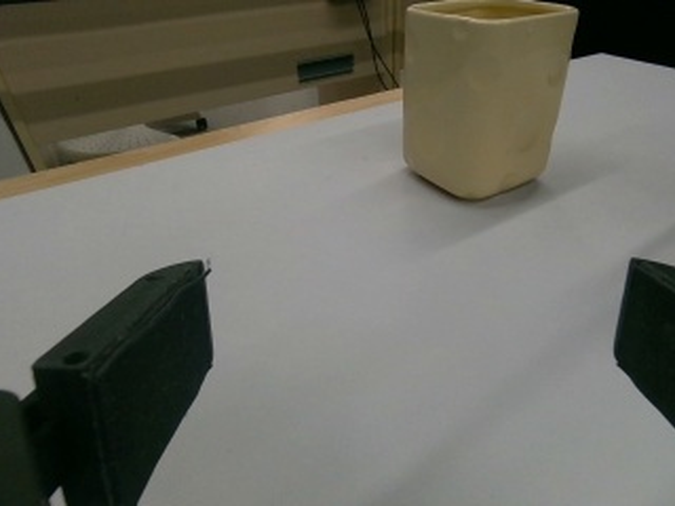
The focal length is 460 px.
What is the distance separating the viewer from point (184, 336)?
0.084 meters

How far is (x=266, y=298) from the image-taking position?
0.767 feet

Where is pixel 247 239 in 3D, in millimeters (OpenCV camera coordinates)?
(-53, -8, 279)

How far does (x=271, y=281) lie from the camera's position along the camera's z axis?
245mm

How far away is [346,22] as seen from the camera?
1.485 m

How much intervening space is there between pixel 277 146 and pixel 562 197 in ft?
0.753

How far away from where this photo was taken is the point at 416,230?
0.276 m

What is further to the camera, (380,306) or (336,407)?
(380,306)

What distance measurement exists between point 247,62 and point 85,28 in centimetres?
43.3

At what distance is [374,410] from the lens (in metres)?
0.177

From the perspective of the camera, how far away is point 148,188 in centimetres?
34.2

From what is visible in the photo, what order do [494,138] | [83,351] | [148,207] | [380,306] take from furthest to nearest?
[148,207]
[494,138]
[380,306]
[83,351]

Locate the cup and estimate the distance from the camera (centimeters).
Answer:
[486,93], 25.2 centimeters

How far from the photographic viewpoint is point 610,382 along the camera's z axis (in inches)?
7.00

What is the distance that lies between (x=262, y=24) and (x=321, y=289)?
135.2 cm

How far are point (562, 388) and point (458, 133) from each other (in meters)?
0.159

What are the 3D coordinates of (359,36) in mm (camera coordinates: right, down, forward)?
(76, -726, 1532)

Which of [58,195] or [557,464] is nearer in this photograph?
[557,464]
